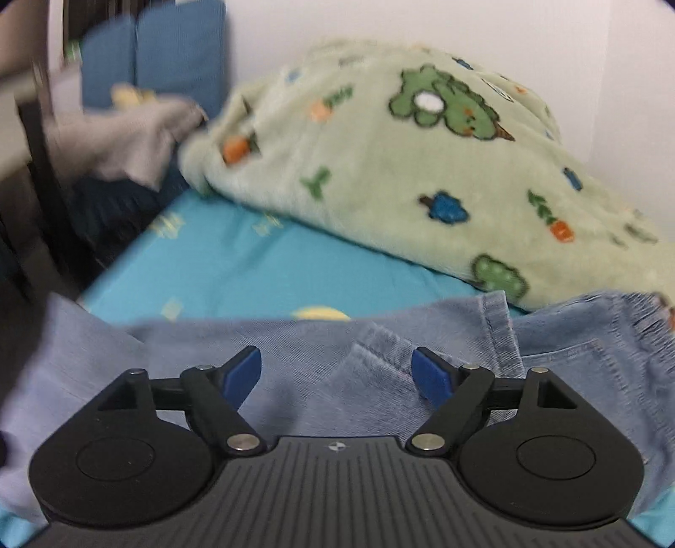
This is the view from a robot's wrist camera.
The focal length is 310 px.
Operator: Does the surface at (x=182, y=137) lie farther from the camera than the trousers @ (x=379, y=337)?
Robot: yes
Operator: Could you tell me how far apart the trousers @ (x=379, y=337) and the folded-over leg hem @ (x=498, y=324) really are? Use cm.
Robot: 7.9 cm
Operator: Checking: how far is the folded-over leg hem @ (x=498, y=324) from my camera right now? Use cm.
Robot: 18.5 cm
